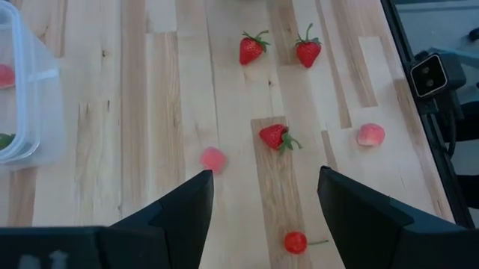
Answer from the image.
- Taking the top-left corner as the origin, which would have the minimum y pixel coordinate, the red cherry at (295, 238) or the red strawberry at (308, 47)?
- the red strawberry
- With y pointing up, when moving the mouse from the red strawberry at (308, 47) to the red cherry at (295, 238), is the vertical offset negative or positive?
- negative
